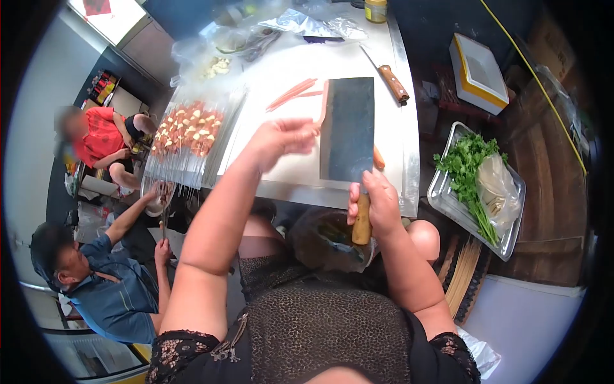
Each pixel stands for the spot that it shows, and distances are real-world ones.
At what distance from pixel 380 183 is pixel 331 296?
0.624 feet

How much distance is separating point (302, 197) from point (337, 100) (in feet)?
0.701

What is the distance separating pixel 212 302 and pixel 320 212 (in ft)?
1.572

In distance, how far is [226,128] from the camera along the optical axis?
490mm

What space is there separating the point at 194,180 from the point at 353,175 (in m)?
0.403

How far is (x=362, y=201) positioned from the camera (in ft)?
0.992

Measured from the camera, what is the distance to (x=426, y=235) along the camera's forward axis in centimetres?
34.0

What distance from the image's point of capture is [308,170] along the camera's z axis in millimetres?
404

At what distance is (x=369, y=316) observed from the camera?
22.5cm

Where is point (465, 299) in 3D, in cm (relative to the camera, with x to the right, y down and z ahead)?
(59.9, 42.3, 45.0)

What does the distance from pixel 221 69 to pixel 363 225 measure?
684 millimetres

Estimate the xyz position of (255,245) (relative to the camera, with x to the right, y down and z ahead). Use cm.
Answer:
(-12.4, 15.1, 47.5)

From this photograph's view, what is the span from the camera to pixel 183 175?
1.594 feet

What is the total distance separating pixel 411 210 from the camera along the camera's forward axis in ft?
1.117

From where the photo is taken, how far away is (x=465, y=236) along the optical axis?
50.7cm

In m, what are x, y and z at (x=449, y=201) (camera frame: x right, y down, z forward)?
(0.456, 0.050, 0.495)

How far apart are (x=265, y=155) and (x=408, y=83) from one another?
40.2cm

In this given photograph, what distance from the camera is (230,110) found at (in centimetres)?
49.9
